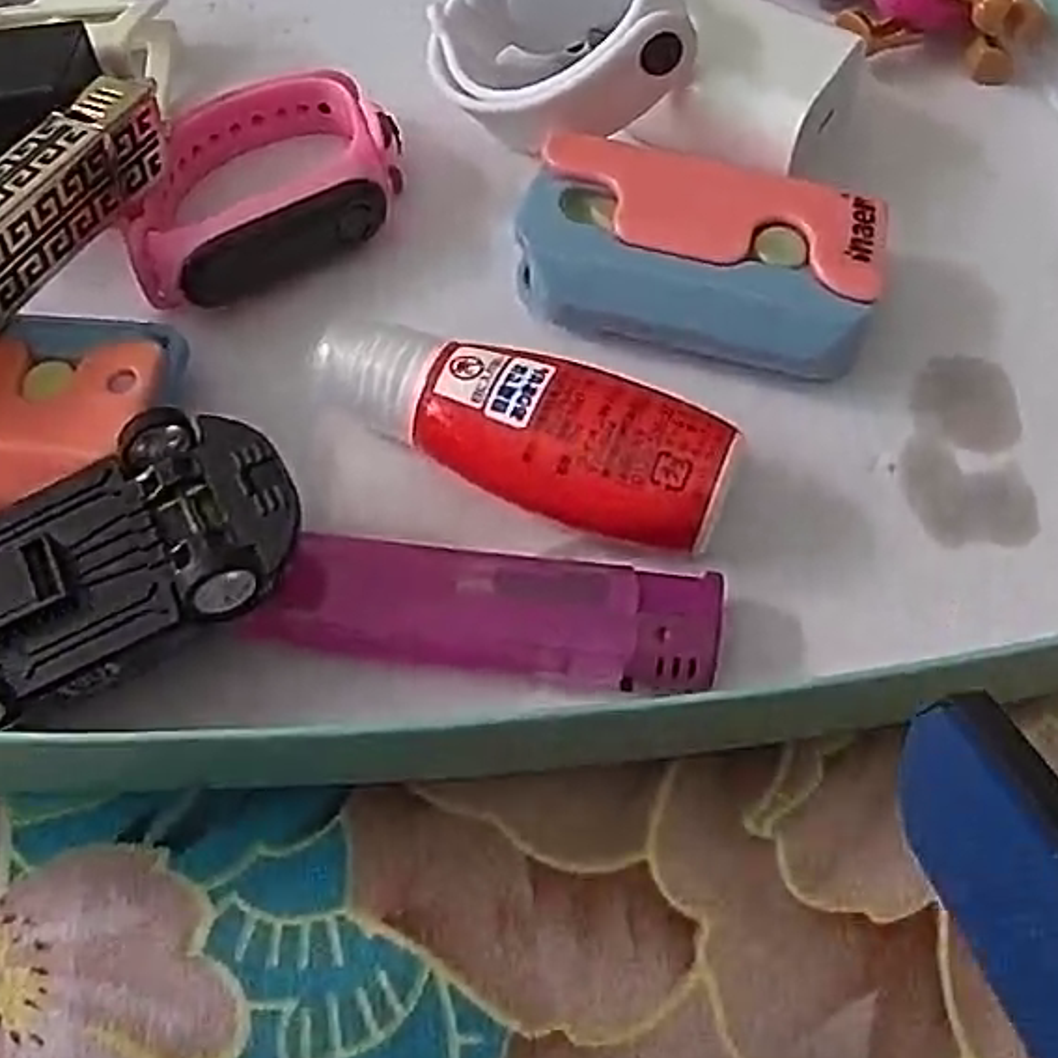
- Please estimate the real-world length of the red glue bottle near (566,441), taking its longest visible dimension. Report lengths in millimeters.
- 75 millimetres
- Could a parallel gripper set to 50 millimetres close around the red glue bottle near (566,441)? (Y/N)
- Y
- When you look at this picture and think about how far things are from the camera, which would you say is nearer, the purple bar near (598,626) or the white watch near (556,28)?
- the purple bar
